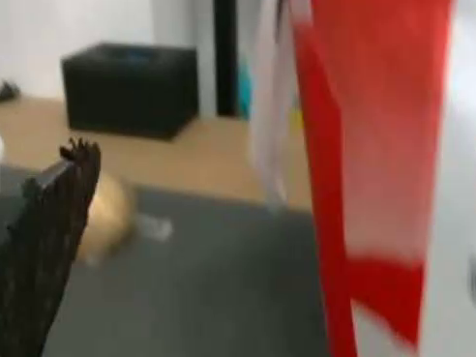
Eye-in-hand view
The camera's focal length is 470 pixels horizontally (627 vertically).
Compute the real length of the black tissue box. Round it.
23 cm
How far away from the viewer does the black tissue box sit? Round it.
77 cm
